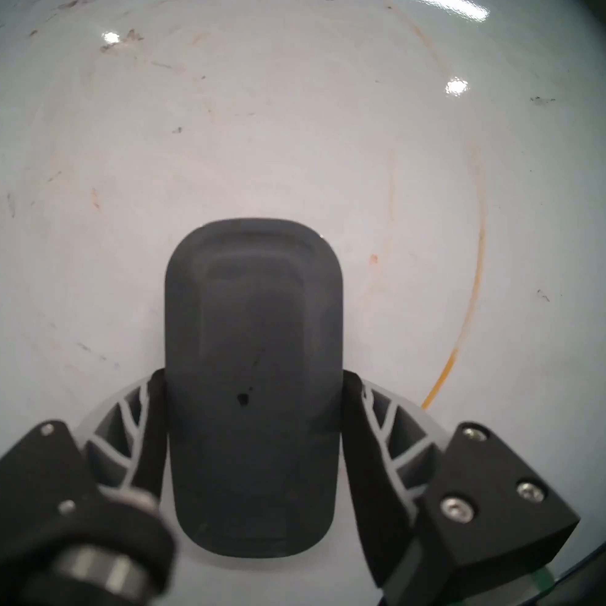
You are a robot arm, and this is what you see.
check: width of the dark grey eraser at 253,379 < 100 millimeters?
=> Yes
Which one's further back, the whiteboard at 43,274 or the dark grey eraser at 253,379?
=> The whiteboard
